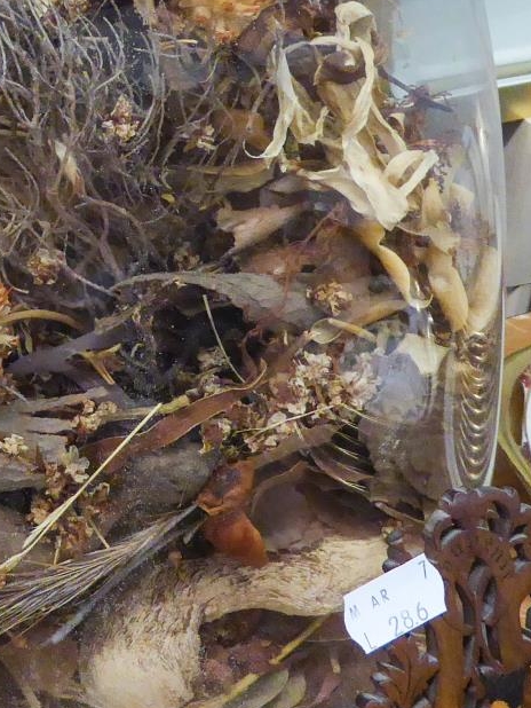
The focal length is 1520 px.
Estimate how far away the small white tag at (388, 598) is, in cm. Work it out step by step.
Endpoints: (346, 632), (442, 578)
Actual size: about 3.6 cm
Size in pixels = sqrt((442 - 346)^2 + (632 - 578)^2) = 110 px
Depth = focal length * actual size / size in pixels = 1520 * 3.6 / 110 = 49.7 cm
